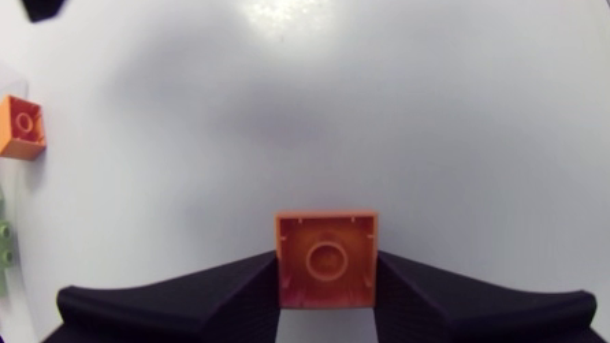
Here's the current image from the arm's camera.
I want to know how far the spot at pixel (220, 59) is from the camera. -> 0.137 meters
Can you tell how far the spot at pixel (119, 111) is from the camera? -> 0.139 meters
Let me know the depth of the spot at pixel (442, 279). -> 0.064 meters
Please tell me the depth of the spot at pixel (78, 263) as seen from the camera. -> 0.135 meters
How long would a straight line from the spot at pixel (60, 137) to the spot at pixel (220, 59) be? -> 0.110 meters
What distance is the spot at pixel (345, 144) from the camera at? -> 0.130 meters
Depth to the spot at pixel (60, 137), please. -> 0.141 meters
